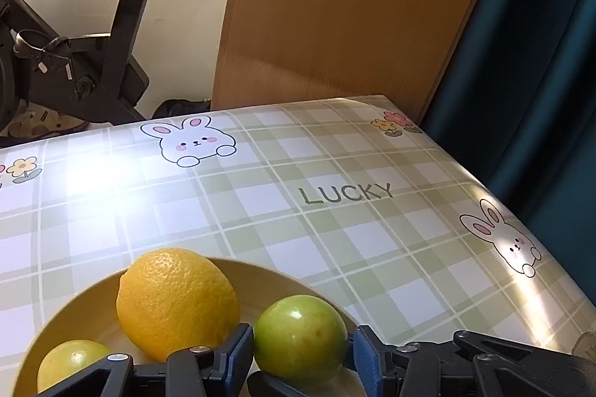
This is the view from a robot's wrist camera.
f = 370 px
Q: Which direction, right or left, gets the plate seen at (89, 316) over to the green fruit seen at (299, 334)?
A: right
Q: Given that the lemon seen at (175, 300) won't move, must the green fruit seen at (299, 334) go left or right to reach it?
A: left
Q: With the gripper camera view in mind, would the green fruit seen at (299, 334) be wider than 0.7 inches? Yes or no?
A: Yes
